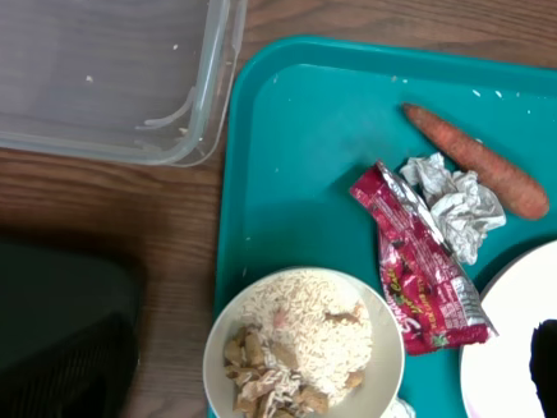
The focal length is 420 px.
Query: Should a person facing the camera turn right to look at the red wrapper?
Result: no
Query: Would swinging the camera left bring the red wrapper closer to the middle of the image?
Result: no
